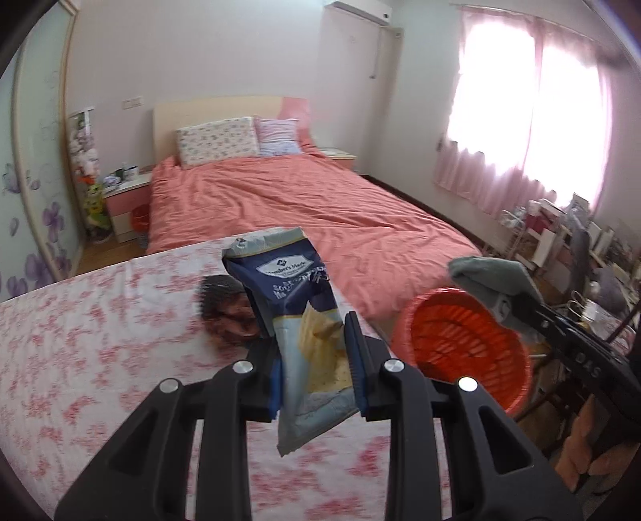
Query: camera to the nightstand located at <128, 200> distance pls
(Unit: m)
Result: 1.40 m
Query: How far from the camera would you say the grey cloth located at <493, 277> is, in m?
Result: 0.14 m
Query: Tell me which of the spot at <184, 86> and the spot at <456, 125> sits nearer to the lens.
Result: The spot at <184, 86>
Query: Say the depth of the spot at <299, 433>. (Unit: m)
Result: 0.08 m
Query: Which one's nearer, the spot at <324, 123> or the spot at <219, 200>?
Result: The spot at <219, 200>
Query: Tell me the distance from the viewpoint to the spot at <399, 206>. (Unit: m)
Result: 1.42 m
Query: In three-dimensional space, how far apart are the nightstand located at <128, 200> and the grey cloth located at <493, 277>, in m?
Result: 2.06 m
